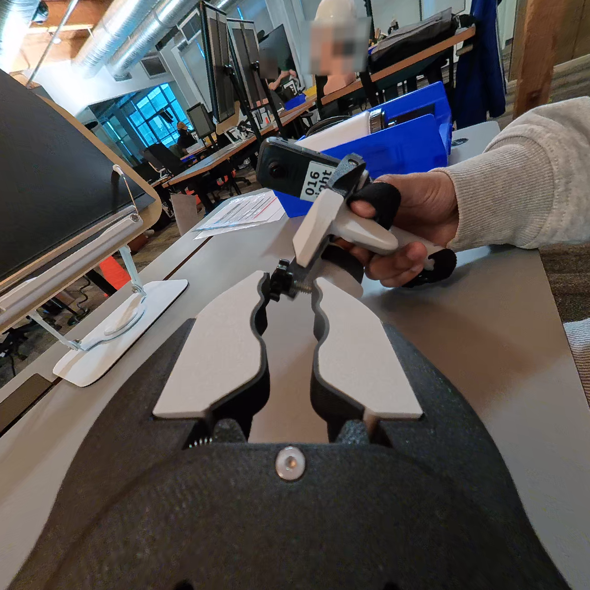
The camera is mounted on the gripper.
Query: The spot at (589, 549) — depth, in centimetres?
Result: It's about 10.5 cm away.
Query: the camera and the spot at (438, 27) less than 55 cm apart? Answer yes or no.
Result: no
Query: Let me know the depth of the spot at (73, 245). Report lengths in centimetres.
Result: It's about 32.1 cm away.
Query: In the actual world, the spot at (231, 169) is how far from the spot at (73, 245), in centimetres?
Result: My estimate is 242.1 cm.
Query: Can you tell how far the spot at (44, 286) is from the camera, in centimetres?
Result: It's roughly 28.7 cm from the lens.
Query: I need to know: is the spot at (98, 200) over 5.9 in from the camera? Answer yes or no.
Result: yes
